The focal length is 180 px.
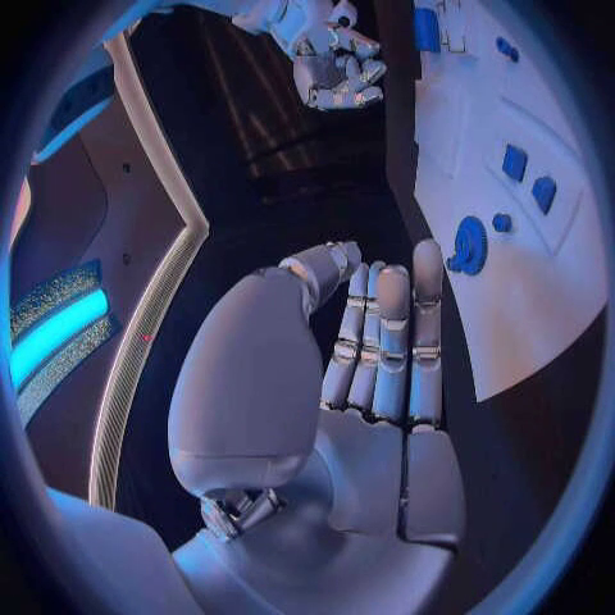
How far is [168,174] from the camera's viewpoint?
1.090m

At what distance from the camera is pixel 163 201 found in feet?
3.566

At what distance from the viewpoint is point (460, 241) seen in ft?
0.554

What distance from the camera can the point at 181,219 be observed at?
4.166 ft

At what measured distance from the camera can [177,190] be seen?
47.33 inches

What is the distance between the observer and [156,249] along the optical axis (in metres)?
1.076

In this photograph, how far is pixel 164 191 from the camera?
108.2 centimetres
